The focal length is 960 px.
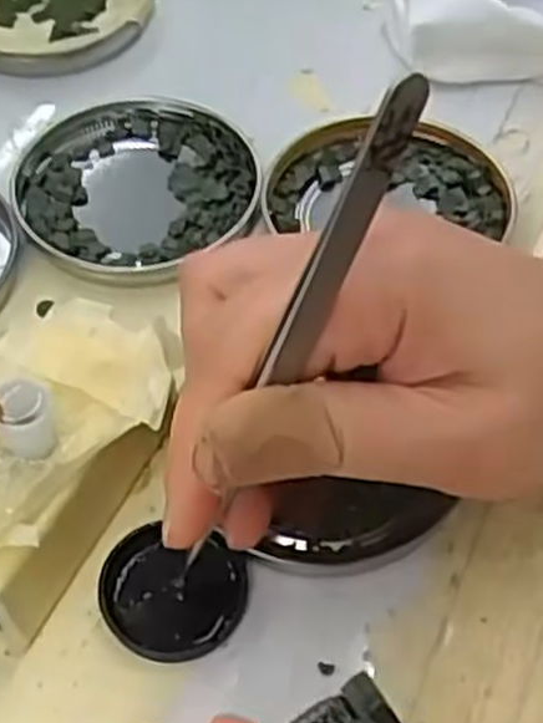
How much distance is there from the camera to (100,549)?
0.813 feet

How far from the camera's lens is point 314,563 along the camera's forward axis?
9.61 inches

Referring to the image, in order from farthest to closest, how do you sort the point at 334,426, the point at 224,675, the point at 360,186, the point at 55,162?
the point at 55,162, the point at 224,675, the point at 334,426, the point at 360,186

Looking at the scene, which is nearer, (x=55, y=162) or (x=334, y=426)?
(x=334, y=426)

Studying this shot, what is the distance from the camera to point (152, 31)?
383mm

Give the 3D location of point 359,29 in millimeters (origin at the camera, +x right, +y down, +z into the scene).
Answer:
(34, -130, 387)

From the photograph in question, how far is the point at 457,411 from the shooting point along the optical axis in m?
0.202

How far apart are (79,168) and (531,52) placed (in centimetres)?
16.6

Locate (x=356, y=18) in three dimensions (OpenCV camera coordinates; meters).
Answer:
(0.034, -0.135, 0.391)

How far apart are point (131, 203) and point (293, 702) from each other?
17.5 cm

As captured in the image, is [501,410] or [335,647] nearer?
[501,410]

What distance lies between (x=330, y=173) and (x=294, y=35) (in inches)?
3.35

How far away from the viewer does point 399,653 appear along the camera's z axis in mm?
231

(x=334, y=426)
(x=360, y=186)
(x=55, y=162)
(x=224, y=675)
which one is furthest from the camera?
(x=55, y=162)

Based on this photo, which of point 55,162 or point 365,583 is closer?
point 365,583

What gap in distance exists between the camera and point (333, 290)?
0.194 meters

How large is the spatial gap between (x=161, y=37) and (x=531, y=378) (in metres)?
0.243

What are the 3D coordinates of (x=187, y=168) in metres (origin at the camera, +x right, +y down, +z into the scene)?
(-0.028, -0.065, 0.330)

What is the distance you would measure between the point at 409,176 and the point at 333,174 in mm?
26

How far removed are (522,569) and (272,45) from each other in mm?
233

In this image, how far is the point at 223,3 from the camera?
15.33 inches

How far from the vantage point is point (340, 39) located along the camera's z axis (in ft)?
1.264

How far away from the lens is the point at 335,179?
12.95 inches
